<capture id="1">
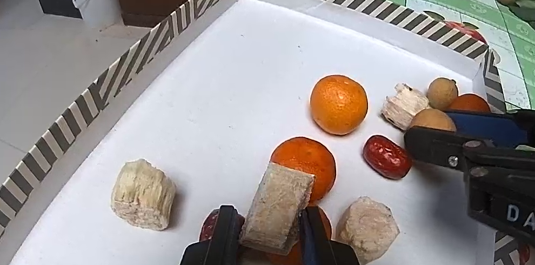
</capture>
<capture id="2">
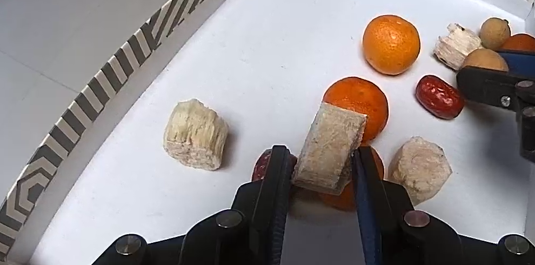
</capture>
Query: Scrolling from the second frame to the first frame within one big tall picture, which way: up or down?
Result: up
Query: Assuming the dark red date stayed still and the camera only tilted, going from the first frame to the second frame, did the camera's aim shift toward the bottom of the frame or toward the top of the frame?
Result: toward the bottom of the frame
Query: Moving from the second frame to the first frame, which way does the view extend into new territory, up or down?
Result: up
